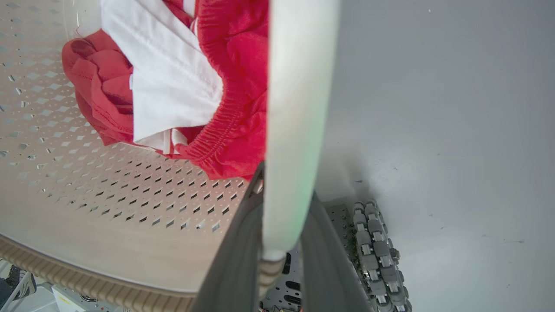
Between pixel <382, 59> and pixel <399, 169>, the one lying at greater depth is pixel <399, 169>.
Measured from the camera, pixel <123, 292> is 108 mm away.
From the lens, pixel <339, 86> is about 199 mm away.
Along the camera's viewing axis, pixel <442, 133> is 188 mm out.
The estimated depth of pixel <47, 167> from the camera is 206 mm.
The range from the camera to pixel <485, 125> is 176 mm.
